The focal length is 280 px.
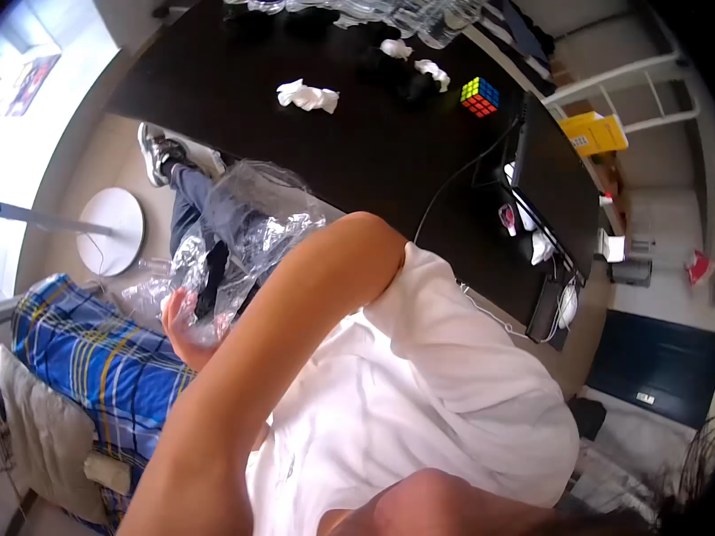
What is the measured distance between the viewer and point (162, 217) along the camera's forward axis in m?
0.815

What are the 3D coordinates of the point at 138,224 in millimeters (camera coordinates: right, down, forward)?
(-788, -176, 760)

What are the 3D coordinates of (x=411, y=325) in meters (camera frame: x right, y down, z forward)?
(0.043, 0.045, 0.214)

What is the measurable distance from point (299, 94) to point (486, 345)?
374 mm

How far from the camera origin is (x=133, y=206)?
73.8cm

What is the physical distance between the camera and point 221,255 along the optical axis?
0.428m

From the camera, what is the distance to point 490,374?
182mm

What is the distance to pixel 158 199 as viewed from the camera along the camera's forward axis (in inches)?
31.51

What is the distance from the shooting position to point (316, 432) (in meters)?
0.341

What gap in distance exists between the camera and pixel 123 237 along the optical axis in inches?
28.86

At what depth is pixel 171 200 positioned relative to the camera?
80.1 cm

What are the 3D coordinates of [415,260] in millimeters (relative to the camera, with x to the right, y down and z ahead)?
(49, -6, 232)

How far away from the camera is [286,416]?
387 mm
